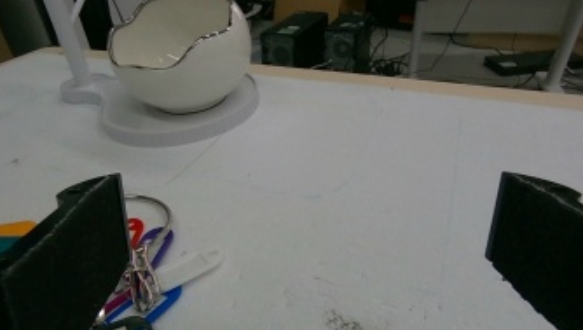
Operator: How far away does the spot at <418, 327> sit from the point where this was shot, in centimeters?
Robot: 19.0 centimeters
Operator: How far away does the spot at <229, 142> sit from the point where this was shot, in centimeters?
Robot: 34.3 centimeters
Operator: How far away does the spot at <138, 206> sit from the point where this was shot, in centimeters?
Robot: 27.3 centimeters
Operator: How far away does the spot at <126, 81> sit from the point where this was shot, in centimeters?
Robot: 33.3 centimeters
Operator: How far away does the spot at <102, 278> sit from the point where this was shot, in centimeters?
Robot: 7.2 centimeters
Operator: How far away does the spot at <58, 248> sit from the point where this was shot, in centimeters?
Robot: 6.0 centimeters
